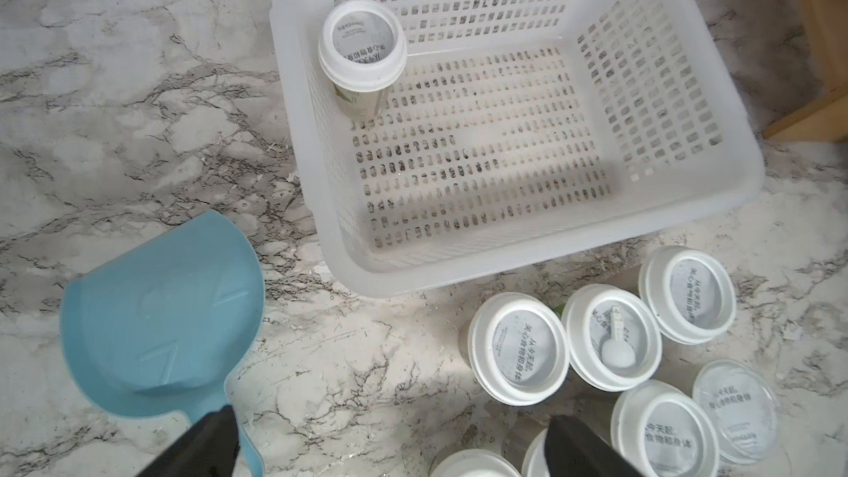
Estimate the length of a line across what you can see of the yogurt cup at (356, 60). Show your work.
Physical span ≈ 6.8 cm
Endpoints: (324, 72), (406, 42)
Apparent span = √((406 − 324)² + (72 − 42)²) = 87 px
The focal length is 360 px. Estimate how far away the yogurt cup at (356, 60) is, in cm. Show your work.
Depth = focal length × physical span / apparent span = 360 × 6.8 / 87 = 28.1 cm
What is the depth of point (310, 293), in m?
0.308
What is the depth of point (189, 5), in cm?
35.7
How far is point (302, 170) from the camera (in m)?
0.228
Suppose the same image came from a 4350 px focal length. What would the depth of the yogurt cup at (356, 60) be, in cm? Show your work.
Depth = focal length × physical span / apparent span = 4350 × 6.8 / 87 = 340.0 cm
